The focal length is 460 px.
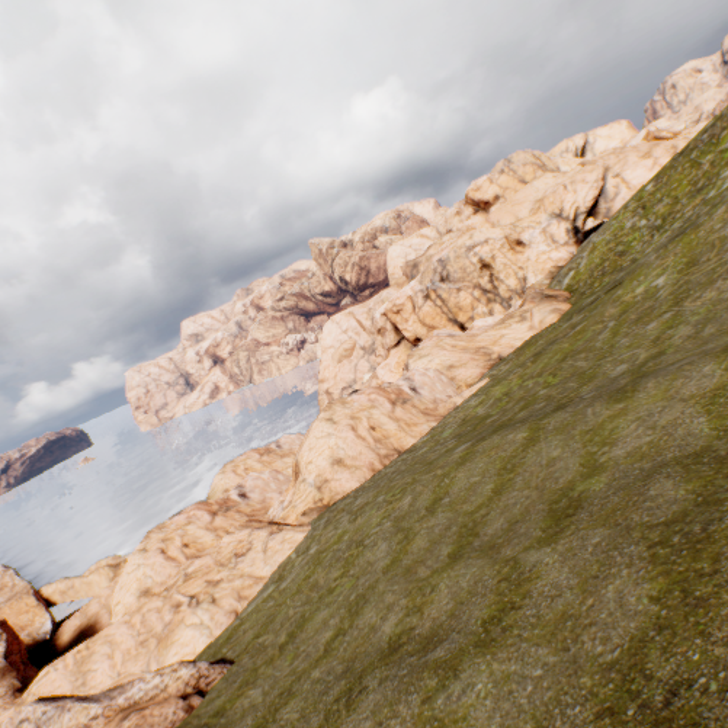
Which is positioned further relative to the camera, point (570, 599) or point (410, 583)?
point (410, 583)

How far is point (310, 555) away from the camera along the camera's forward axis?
21769mm

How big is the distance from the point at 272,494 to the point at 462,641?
31.8 meters

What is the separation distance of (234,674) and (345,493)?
51.2ft

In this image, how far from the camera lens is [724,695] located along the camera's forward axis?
13.9ft

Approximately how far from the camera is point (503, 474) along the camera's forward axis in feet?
50.7

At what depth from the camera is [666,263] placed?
2770 centimetres

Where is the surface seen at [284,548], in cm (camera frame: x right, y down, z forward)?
(-452, 1040, 2519)

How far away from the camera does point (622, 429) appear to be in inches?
516

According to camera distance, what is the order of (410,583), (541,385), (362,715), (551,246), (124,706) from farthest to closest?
(551,246) > (541,385) > (124,706) > (410,583) > (362,715)

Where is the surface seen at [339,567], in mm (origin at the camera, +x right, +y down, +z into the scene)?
(-1022, 8129, 17919)

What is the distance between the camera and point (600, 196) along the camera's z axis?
222ft

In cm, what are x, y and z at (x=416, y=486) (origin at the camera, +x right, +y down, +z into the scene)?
(219, 530, 1971)

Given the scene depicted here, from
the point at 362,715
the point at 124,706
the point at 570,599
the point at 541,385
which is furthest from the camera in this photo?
the point at 541,385

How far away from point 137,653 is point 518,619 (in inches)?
848

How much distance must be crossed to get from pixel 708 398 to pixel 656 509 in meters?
5.05

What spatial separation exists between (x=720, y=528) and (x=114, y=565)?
214 ft

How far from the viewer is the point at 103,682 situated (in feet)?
67.8

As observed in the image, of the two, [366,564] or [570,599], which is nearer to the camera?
[570,599]

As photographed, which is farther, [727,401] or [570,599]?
[727,401]

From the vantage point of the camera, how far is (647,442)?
38.4ft

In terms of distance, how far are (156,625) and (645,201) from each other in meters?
60.7

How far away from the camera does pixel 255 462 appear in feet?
189
